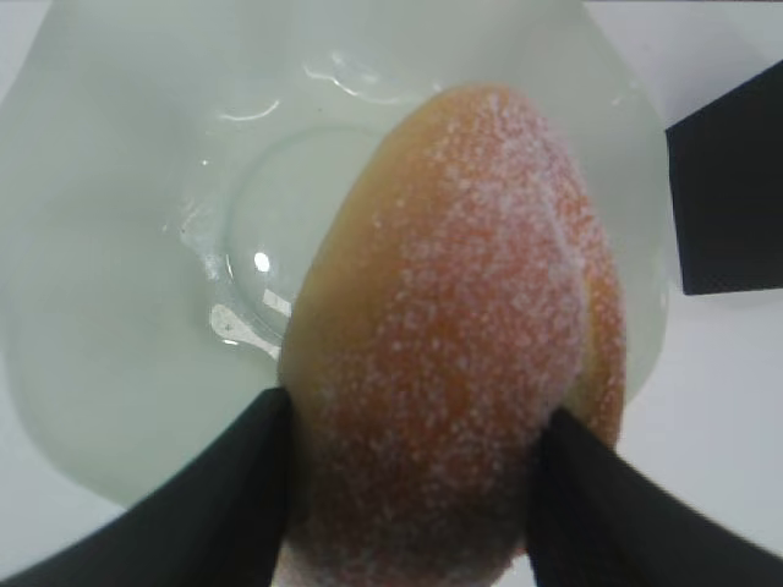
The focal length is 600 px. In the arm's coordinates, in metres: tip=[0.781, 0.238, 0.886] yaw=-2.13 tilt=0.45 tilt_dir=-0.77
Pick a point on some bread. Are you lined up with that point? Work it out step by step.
Bread: pixel (458, 311)
Spot straight below the gripper: (404, 431)
Offset right in the picture ~ 0.005 m
Offset up in the picture ~ 0.024 m
Picture right, in the arm's axes = (cos(yaw), sin(yaw)) = (cos(-2.13), sin(-2.13)) = (-0.531, -0.848)
Picture up, in the arm's axes = (-sin(yaw), cos(yaw)) = (0.848, -0.531)
Move = offset right * picture right + offset up * picture up = 0.005 * (-0.531, -0.848) + 0.024 * (0.848, -0.531) = (0.018, -0.017) m
Target = tip + move = (0.781, 0.238) + (0.018, -0.017) = (0.799, 0.221) m
Length of the move = sqrt(0.018**2 + (-0.017)**2) = 0.025 m
Lined up (within 0.02 m)? 0.025 >= 0.02, so no
